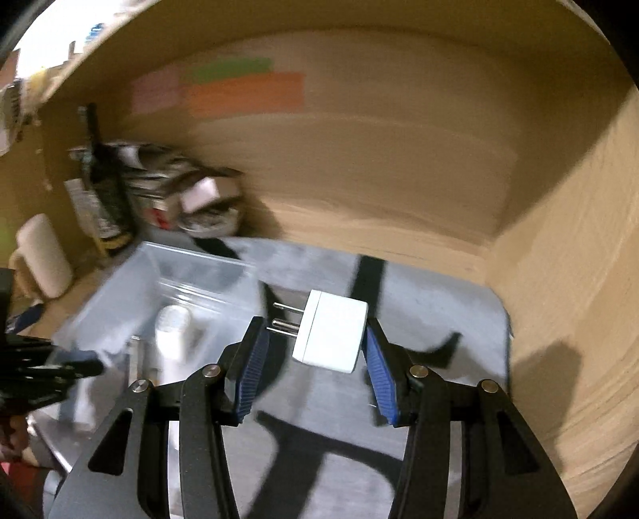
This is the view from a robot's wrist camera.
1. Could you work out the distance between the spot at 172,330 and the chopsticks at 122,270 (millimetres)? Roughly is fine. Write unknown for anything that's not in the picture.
unknown
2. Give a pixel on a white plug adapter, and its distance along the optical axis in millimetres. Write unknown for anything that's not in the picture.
332,331, 110 millimeters
